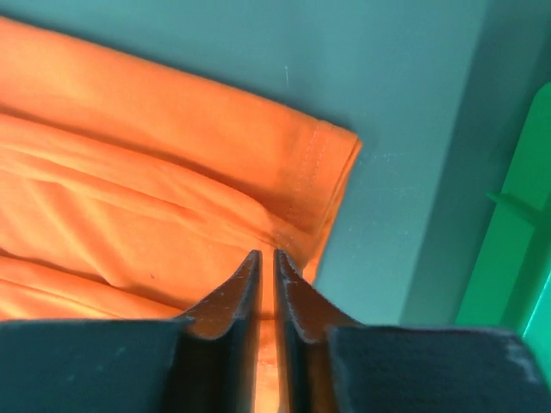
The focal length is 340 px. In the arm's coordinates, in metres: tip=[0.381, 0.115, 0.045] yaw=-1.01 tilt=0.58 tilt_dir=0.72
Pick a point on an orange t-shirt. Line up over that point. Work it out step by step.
Orange t-shirt: pixel (148, 172)
Where the gripper would land: (271, 239)
Gap right in the picture ≈ -0.059 m
Gap up in the picture ≈ 0.032 m
Picture right, in the arm's axes = (cos(yaw), sin(yaw)) = (cos(-1.01), sin(-1.01)) = (0.532, -0.847)
Picture up, in the arm's axes = (-sin(yaw), cos(yaw)) = (0.847, 0.532)
Move = gap right × picture right + gap up × picture up = -0.059 × (0.532, -0.847) + 0.032 × (0.847, 0.532) = (-0.004, 0.067) m
Target = tip + move = (0.381, 0.115) + (-0.004, 0.067) = (0.377, 0.182) m
Distance to move = √((-0.004)² + 0.067²) = 0.067 m
Lined up to begin with (within 0.02 m)? 0.067 ≥ 0.02, so no
